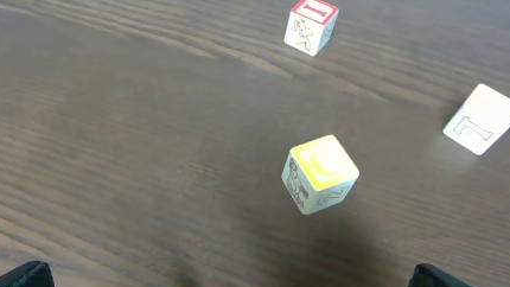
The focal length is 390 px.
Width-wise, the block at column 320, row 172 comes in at 0.040 meters.
